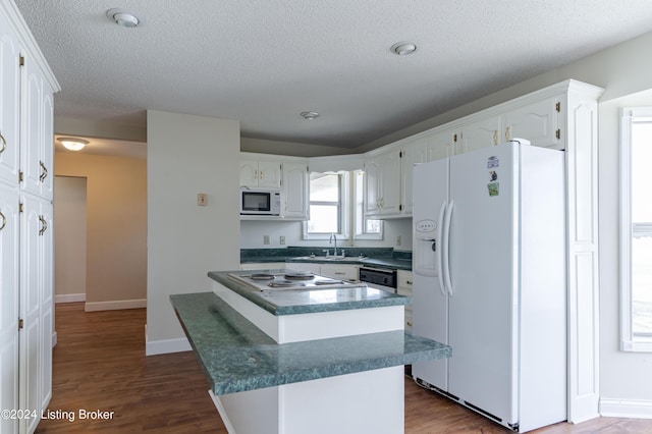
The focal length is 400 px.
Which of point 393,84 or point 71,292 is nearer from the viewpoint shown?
point 393,84

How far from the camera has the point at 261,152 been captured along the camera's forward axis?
18.0ft

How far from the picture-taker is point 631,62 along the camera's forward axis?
104 inches

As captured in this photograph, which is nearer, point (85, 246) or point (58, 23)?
point (58, 23)

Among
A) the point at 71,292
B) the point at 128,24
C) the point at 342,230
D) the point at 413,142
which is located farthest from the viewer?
the point at 71,292

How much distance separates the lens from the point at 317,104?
3.99 metres

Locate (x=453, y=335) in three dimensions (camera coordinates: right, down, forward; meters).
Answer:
(0.94, 0.87, 2.91)

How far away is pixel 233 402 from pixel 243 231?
301 cm

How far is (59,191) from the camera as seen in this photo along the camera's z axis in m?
7.05

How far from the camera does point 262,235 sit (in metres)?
5.39

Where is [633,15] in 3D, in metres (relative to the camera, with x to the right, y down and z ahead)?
(1.79, -1.17, 2.32)

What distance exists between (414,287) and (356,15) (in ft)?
6.92

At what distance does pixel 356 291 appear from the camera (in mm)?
2107

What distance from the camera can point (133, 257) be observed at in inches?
267

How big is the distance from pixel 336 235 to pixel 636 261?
11.4ft

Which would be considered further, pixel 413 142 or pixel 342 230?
pixel 342 230

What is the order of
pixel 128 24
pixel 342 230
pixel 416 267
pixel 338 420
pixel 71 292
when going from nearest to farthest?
pixel 338 420 < pixel 128 24 < pixel 416 267 < pixel 342 230 < pixel 71 292

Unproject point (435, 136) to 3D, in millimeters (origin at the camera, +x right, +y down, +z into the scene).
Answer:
(1047, -774, 3803)

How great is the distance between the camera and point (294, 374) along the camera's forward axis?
139 cm

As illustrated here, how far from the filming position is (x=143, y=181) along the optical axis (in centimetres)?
687

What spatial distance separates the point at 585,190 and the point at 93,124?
5.04m

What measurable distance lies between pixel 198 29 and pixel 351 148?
12.4ft

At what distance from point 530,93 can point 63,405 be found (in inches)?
165
